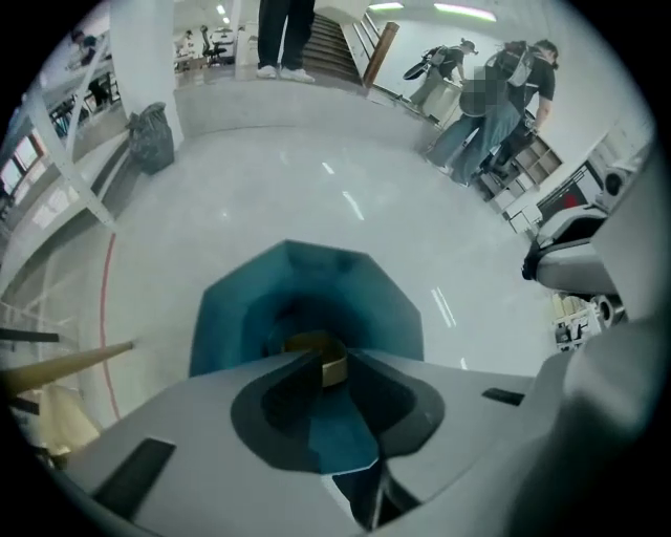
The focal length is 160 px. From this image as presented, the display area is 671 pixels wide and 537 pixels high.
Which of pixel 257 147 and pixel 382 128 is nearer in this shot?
pixel 257 147

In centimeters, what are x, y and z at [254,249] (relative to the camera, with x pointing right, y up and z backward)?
(-24.5, 5.7, -44.6)

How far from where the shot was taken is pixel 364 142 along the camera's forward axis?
1025 mm

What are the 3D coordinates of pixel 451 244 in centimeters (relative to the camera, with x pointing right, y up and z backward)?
(65.1, 12.9, -76.8)

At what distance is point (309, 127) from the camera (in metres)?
0.89

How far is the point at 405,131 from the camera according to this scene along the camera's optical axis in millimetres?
1122

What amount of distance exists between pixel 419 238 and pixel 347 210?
37.1 centimetres

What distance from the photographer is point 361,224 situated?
24.00 inches

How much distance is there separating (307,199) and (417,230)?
0.54 m

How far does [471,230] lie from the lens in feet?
3.16

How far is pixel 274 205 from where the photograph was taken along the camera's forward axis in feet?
1.75

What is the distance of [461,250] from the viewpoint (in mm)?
788

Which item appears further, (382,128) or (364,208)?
(382,128)

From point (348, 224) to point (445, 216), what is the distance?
746mm

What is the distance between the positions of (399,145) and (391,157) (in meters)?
0.47

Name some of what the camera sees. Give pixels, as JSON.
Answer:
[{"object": "tan container", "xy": [310, 340]}]

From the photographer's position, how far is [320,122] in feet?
2.89

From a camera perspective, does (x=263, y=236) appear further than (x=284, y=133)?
No
